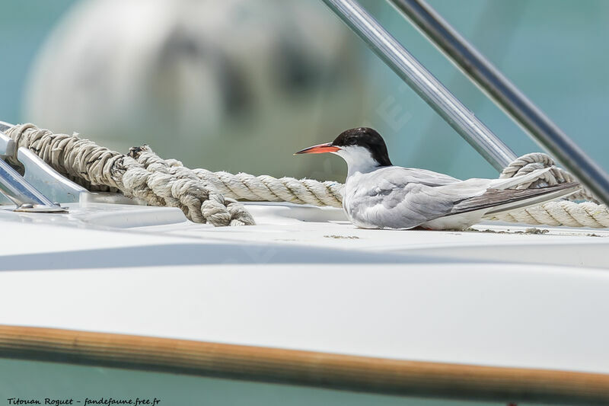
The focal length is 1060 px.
1. what is distance of the common tern to the camera
A rough figure will do.
1.2m
2. Length of the common tern (longest side)? A rough figure will do.
0.3m
